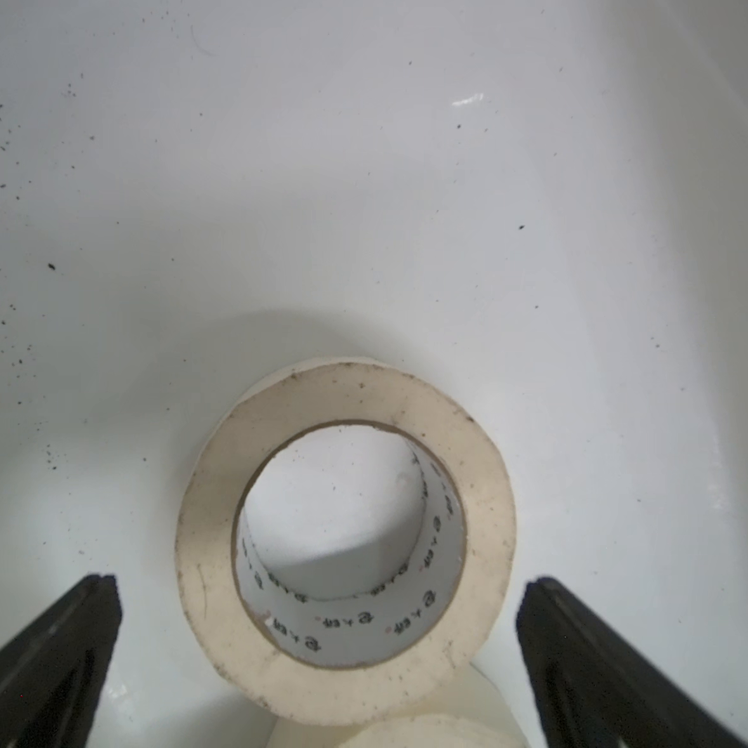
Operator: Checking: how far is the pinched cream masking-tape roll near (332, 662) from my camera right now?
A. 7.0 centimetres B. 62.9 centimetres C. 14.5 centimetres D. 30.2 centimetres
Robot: C
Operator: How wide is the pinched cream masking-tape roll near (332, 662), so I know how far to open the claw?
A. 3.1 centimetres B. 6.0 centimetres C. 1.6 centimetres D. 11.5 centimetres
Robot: D
